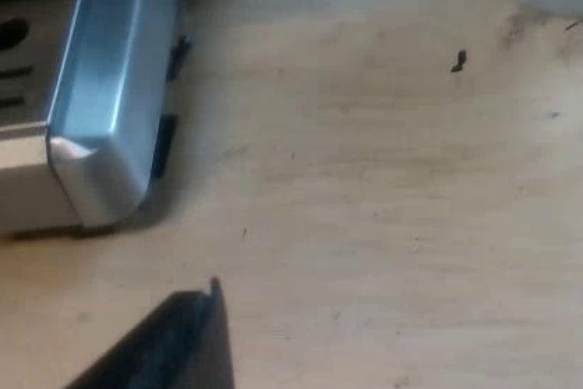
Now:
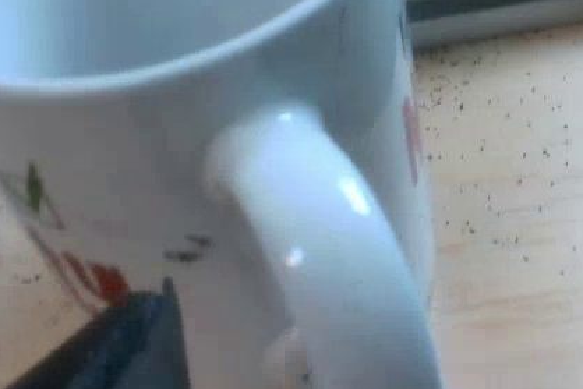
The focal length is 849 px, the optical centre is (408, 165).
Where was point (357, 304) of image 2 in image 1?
out of view
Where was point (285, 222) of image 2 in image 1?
out of view
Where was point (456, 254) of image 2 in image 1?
out of view
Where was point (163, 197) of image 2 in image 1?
out of view
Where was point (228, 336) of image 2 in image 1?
out of view
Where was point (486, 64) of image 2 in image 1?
out of view
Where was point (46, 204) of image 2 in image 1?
out of view
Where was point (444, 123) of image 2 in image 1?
out of view
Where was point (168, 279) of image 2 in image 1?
out of view
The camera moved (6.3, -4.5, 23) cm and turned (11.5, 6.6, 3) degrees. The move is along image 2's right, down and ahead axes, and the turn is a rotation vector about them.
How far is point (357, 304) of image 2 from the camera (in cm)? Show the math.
In image 1: out of view, so can't triangulate
Depth ≈ 10.8 cm
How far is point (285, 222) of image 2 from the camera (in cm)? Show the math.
In image 1: out of view, so can't triangulate
Depth ≈ 11.2 cm
